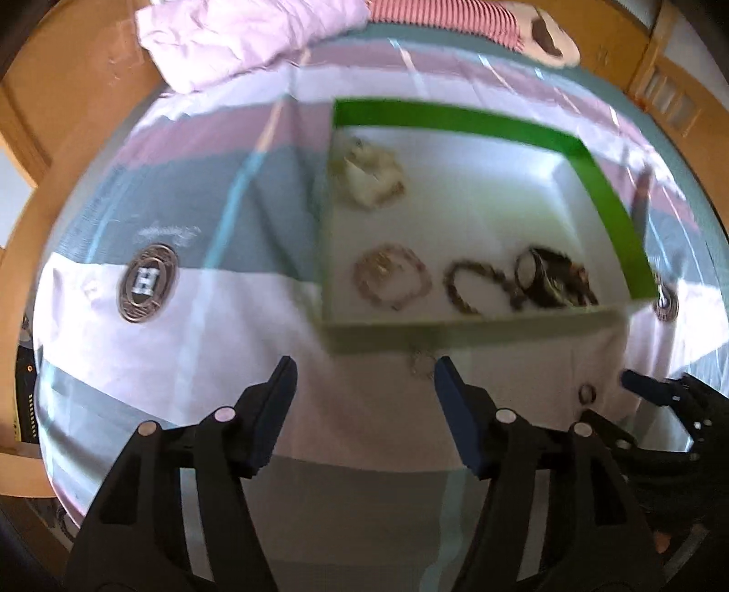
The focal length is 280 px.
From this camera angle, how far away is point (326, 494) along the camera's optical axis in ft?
0.496

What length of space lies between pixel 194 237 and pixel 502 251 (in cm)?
28.8

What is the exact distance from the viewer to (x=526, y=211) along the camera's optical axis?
0.253m

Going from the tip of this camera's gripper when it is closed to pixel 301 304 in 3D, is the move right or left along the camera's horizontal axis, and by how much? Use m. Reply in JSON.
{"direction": "left", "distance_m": 0.047}

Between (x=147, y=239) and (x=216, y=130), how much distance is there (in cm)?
18.4

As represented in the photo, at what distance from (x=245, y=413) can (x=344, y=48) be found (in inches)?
26.09

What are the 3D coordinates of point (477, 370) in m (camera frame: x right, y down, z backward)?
(0.083, 0.059, -0.189)

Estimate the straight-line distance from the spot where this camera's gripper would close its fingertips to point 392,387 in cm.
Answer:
6.5

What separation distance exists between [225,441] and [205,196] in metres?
0.267

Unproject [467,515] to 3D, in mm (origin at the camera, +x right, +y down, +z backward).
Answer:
(74, 164, -143)

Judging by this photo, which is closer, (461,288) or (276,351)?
(276,351)

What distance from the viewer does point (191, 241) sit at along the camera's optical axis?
228 millimetres

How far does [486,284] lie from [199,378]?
0.241 metres

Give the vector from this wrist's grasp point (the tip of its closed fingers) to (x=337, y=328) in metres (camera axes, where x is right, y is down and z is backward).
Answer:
(-0.013, -0.016, -0.002)

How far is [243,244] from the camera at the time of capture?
0.226 meters

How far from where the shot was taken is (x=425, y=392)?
183 millimetres

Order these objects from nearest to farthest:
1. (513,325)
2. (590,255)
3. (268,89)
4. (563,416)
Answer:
(513,325), (563,416), (590,255), (268,89)

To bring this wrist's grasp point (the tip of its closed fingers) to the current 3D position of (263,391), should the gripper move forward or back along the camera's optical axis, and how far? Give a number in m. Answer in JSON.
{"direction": "back", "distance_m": 0.044}

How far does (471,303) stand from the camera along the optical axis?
0.210 meters

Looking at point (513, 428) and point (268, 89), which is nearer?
point (513, 428)

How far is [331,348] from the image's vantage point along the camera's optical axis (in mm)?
179

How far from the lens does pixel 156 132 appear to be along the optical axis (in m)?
0.309

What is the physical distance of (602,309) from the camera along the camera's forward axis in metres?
0.135

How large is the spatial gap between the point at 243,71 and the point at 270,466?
0.609 m

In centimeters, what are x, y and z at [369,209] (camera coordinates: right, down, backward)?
(0.5, -7.2, -24.3)

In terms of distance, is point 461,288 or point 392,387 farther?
point 461,288

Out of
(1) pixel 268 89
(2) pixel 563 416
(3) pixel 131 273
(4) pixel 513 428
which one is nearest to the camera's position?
(4) pixel 513 428
